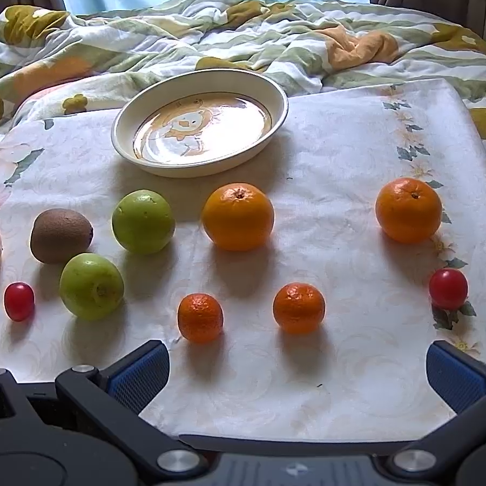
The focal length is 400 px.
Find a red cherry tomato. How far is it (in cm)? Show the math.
Location: (450, 288)
Opposite edges: (448, 268), (448, 310)
Size in pixels = 310 - 268 = 42 px
Actual size ≈ 3.1 cm
Depth = focal length * actual size / size in pixels = 400 * 3.1 / 42 = 29.5 cm
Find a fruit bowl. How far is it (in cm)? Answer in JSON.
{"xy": [201, 122], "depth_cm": 43.9}
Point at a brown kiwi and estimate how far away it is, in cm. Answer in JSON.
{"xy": [62, 235], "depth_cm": 30.6}
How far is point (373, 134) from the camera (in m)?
0.428
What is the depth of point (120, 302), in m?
0.301
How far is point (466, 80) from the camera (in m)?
0.826
